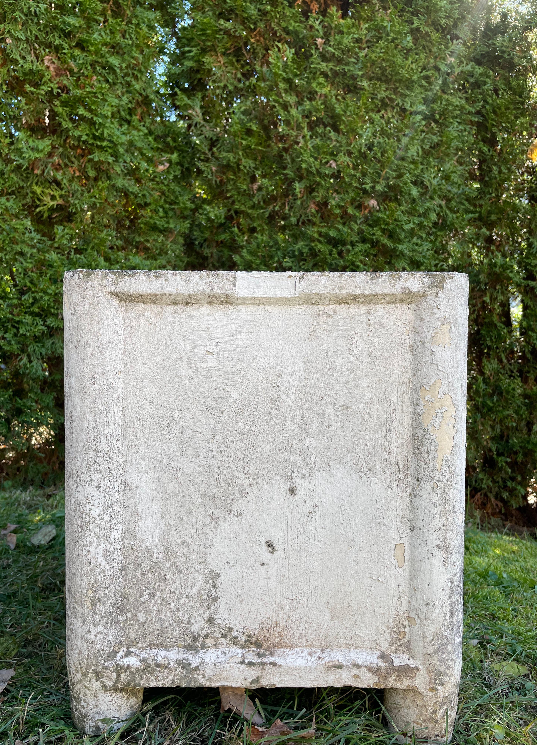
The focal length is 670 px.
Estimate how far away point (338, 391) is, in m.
0.75
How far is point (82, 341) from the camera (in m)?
0.73
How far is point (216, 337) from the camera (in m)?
0.75
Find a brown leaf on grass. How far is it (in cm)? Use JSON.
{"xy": [239, 703], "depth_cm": 78.3}
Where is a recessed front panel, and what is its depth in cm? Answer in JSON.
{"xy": [265, 473], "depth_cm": 75.8}
